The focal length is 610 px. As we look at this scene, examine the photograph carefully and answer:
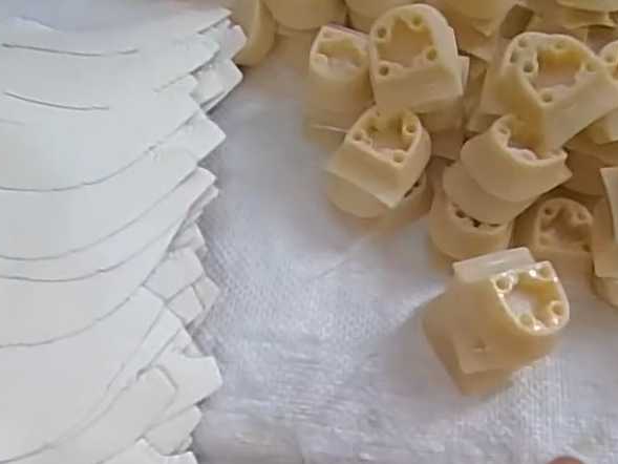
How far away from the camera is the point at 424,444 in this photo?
0.258 metres

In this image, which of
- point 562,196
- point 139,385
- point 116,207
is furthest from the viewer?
point 562,196

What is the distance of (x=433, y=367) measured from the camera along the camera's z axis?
273 mm

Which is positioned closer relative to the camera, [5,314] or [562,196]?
[5,314]

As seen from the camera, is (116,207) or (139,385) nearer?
(139,385)

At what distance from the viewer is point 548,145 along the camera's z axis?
0.857 ft

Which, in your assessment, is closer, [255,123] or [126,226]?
[126,226]

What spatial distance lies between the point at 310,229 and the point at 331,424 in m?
0.094

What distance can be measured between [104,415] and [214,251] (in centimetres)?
8.9

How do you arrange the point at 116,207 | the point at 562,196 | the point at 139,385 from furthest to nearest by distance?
the point at 562,196, the point at 116,207, the point at 139,385

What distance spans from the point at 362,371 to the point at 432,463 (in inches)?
1.87

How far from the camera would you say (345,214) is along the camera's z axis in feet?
1.007

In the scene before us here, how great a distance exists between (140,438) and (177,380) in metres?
0.026

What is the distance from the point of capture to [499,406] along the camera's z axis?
26.6cm

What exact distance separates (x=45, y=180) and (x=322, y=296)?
0.134 m

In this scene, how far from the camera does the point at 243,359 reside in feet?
0.875

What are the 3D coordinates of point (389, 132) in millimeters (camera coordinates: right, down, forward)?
(38, -47, 290)

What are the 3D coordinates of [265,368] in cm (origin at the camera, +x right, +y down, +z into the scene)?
(-1.9, 5.9, 26.5)

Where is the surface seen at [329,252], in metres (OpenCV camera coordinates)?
(0.010, 0.010, 0.296)

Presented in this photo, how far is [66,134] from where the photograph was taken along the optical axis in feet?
0.923

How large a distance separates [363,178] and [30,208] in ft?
0.483

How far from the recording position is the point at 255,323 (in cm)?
27.5

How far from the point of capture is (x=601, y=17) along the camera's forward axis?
0.338 metres
